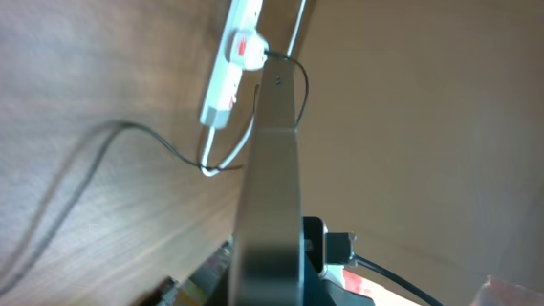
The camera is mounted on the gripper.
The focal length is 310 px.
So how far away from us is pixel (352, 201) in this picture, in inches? roughly 32.9 in
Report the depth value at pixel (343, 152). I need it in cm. roughly 82.1 cm
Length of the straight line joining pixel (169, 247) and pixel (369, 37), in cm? roughly 64.3 cm
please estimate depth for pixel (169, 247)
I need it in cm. roughly 53.2 cm
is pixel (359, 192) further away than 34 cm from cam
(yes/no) yes
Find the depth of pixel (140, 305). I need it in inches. roughly 20.1 in
